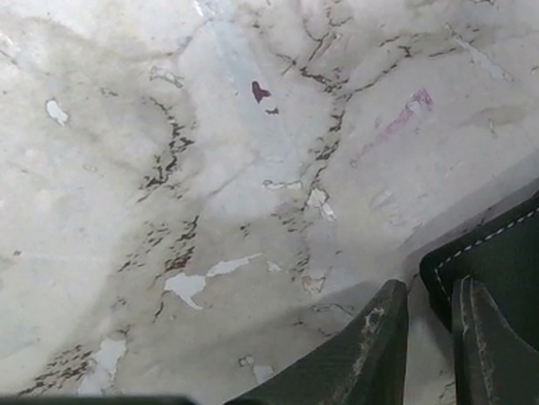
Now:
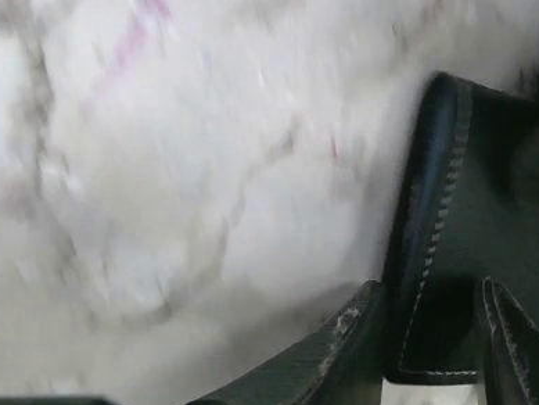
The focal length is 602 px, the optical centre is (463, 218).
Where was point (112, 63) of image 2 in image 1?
[382, 131]
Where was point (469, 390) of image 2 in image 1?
out of view
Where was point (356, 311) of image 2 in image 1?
on the gripper
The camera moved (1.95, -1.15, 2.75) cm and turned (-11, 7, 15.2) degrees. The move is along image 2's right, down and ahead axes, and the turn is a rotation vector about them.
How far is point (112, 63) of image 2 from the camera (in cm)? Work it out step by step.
Same point in image 1: (382, 131)
Lens distortion: small
With the camera's turn undone = (382, 131) rotated by (11, -7, -15.2) degrees = (263, 42)
Shift in x = 263 - 112 = 151 px
Pixels from centre = 263 - 463 = -200 px
Depth = (focal length · move right - pixels from centre · move ahead) / shift = (602 · 1.95 - (-200) · 2.75) / 151 = (1173.9 - (-550)) / 151 = 1723.9 / 151 = 11.4 cm
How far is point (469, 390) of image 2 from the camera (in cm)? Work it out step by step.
Same point in image 1: out of view, so can't triangulate
Estimated depth ≈ 18.5 cm
